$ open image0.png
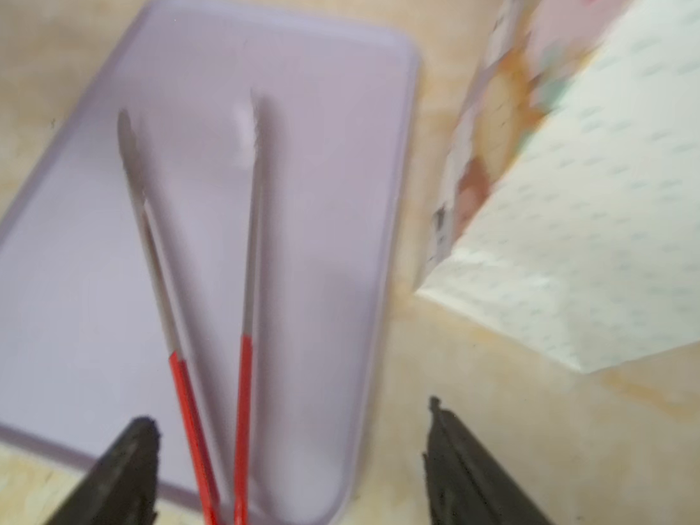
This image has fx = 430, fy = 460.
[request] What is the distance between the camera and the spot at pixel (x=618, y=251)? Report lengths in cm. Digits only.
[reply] 20
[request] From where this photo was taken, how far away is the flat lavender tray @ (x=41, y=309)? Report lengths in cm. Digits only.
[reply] 26
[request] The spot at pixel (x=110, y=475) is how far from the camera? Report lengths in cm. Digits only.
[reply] 8
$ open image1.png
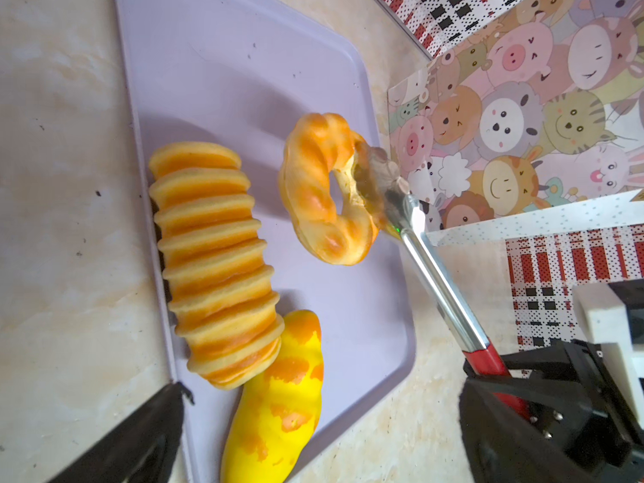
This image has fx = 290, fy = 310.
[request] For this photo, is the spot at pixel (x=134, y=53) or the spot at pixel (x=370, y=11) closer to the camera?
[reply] spot at pixel (x=134, y=53)
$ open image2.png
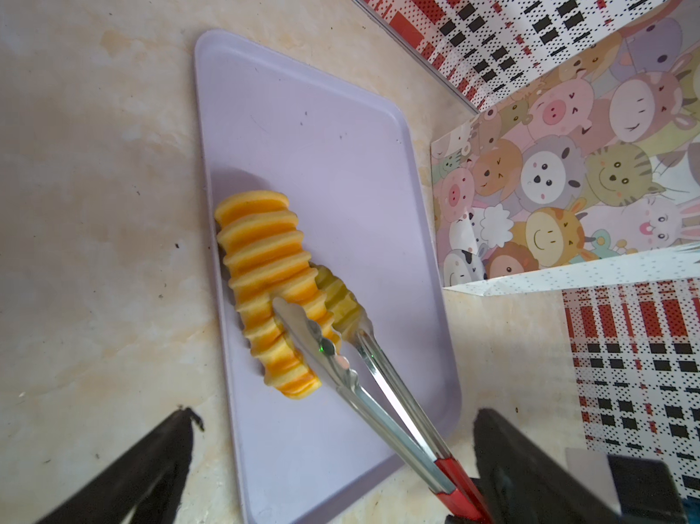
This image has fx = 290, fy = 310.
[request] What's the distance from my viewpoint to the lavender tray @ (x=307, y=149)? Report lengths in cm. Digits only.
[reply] 29
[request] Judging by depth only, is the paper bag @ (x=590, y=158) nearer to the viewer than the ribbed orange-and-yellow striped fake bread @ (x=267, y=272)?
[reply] Nope.
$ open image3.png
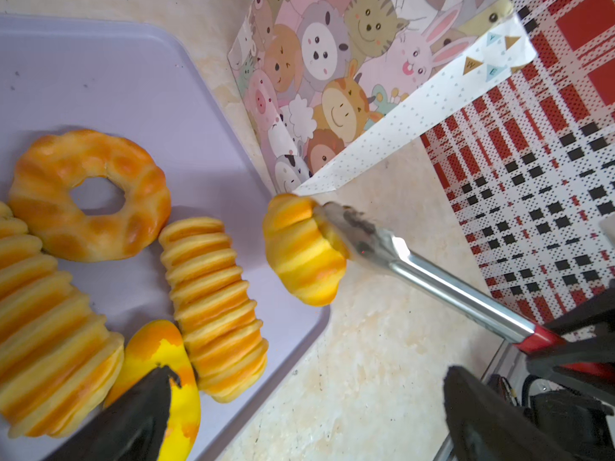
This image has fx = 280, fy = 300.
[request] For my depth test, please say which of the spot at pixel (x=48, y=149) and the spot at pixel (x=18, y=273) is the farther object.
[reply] spot at pixel (x=48, y=149)
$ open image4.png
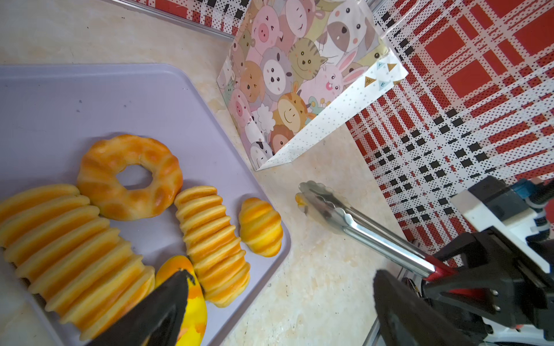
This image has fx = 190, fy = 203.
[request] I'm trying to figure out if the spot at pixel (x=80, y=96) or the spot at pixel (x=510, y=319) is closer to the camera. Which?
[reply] spot at pixel (x=510, y=319)
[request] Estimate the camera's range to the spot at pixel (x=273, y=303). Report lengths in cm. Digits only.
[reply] 30
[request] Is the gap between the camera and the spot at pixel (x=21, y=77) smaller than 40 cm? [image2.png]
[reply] Yep.
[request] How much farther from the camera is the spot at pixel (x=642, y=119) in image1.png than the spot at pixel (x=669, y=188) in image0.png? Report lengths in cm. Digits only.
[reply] 6
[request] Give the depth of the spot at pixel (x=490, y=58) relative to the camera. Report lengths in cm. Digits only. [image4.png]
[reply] 51
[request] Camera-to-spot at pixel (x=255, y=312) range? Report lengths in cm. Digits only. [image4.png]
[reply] 28
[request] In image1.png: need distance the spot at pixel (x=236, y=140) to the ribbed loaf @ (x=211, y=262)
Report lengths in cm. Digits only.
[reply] 11
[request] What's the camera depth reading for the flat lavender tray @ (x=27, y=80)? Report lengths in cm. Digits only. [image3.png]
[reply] 24
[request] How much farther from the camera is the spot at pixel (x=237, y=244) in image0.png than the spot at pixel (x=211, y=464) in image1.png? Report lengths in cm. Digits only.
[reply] 10
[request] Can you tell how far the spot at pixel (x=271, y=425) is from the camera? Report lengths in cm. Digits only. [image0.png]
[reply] 26
